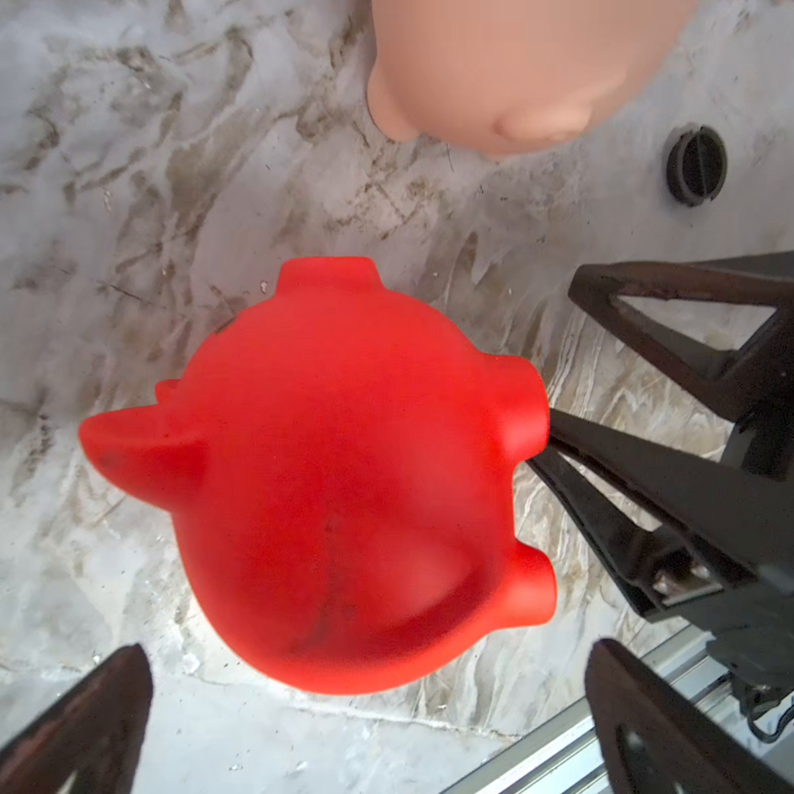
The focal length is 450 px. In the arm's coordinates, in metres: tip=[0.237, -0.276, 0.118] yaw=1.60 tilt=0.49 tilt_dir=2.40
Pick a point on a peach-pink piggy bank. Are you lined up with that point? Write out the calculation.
Peach-pink piggy bank: pixel (499, 75)
Spot straight below the gripper: (366, 657)
Offset right in the image ≈ 0.051 m
Offset up in the image ≈ 0.134 m
Image right, in the arm's axes = (cos(yaw), sin(yaw)) = (cos(1.60), sin(1.60)) = (-0.029, 1.000)
Image up, in the arm's axes = (-sin(yaw), cos(yaw)) = (-1.000, -0.029)
Move = offset right * image right + offset up * image up = 0.051 * (-0.029, 1.000) + 0.134 * (-1.000, -0.029) = (-0.135, 0.047) m
Goal = tip + move = (0.237, -0.276) + (-0.135, 0.047) = (0.102, -0.229) m
Length of the move = sqrt((-0.135)^2 + 0.047^2) = 0.143 m
Lined up (within 0.02 m)? 0.143 >= 0.02, so no
